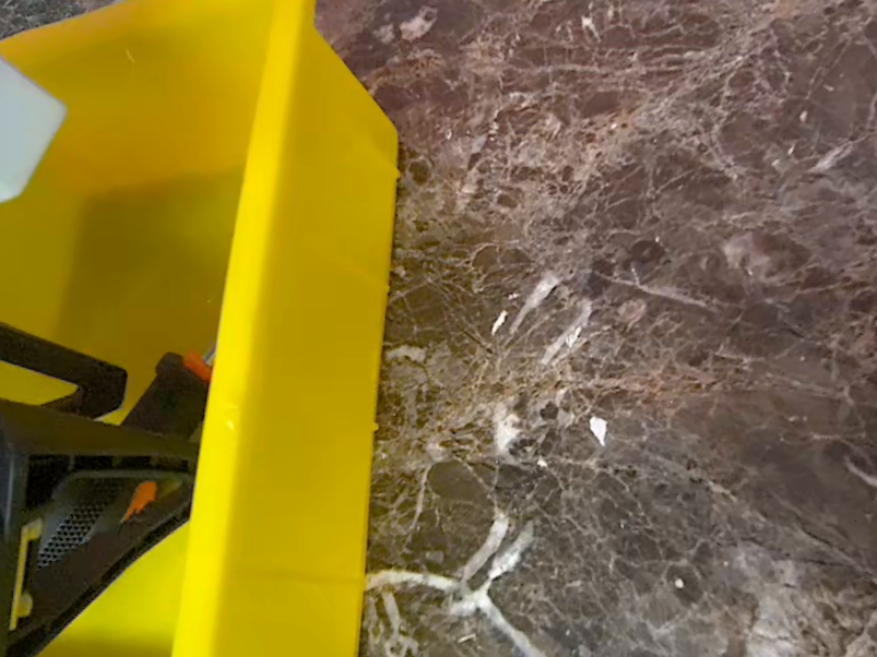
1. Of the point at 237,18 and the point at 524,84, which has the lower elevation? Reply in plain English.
The one that's lower is the point at 524,84.
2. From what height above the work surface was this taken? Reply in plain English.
The lens's height over the work surface is 8.2 in.
